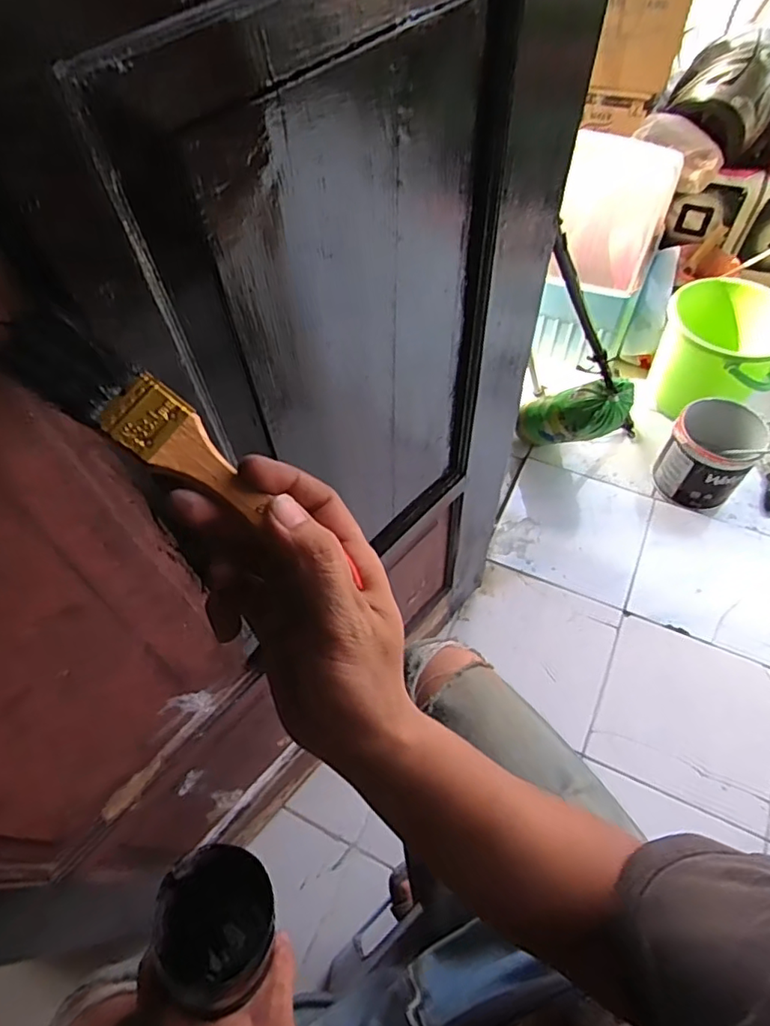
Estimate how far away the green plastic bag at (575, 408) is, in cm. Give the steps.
Endpoints: (516, 433), (634, 398)
Physical size ≈ 25.8 cm
Size in pixels = sqrt((634 - 516)^2 + (433 - 398)^2) = 123 px
Focal length ≈ 570 px
Distance from the camera = focal length * physical size / size in pixels = 570 * 25.8 / 123 = 119.6 cm
